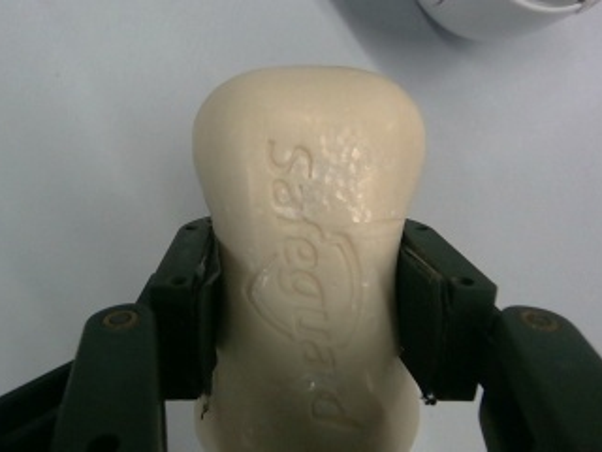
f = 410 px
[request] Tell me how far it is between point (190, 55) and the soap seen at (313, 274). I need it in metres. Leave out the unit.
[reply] 0.133
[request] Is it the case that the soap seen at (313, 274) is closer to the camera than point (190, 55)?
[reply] yes
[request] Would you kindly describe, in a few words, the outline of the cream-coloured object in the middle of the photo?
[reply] Hourglass-like, with rounded ends
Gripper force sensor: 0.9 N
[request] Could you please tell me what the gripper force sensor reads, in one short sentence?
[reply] The gripper force sensor reads 0.9 N.
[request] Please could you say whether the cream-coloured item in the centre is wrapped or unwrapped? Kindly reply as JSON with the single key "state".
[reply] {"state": "unwrapped"}
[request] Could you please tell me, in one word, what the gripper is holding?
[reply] Soap
